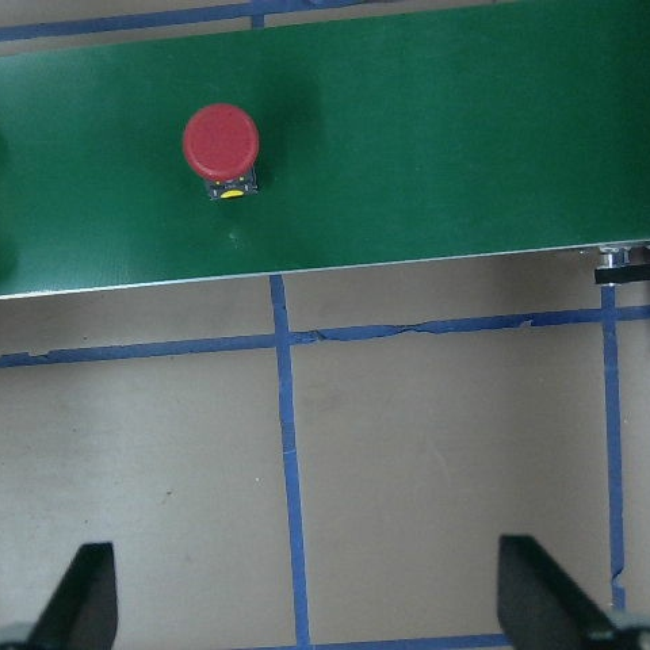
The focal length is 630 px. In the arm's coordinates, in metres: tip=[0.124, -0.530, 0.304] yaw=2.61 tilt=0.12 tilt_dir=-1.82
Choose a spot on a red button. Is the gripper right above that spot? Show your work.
Red button: at (221, 136)
Going straight down, the gripper lands at: (288, 402)
Offset right in the picture ≈ -0.032 m
Offset up in the picture ≈ 0.154 m
Picture right, in the arm's axes = (cos(yaw), sin(yaw)) = (cos(2.61), sin(2.61)) = (-0.862, 0.507)
Picture up, in the arm's axes = (-sin(yaw), cos(yaw)) = (-0.507, -0.862)
Move = offset right × picture right + offset up × picture up = -0.032 × (-0.862, 0.507) + 0.154 × (-0.507, -0.862) = (-0.050, -0.149) m
Target = tip + move = (0.124, -0.530) + (-0.050, -0.149) = (0.074, -0.679) m
Length of the move = √((-0.050)² + (-0.149)²) = 0.157 m
Lined up (within 0.02 m)? 0.157 ≥ 0.02, so no
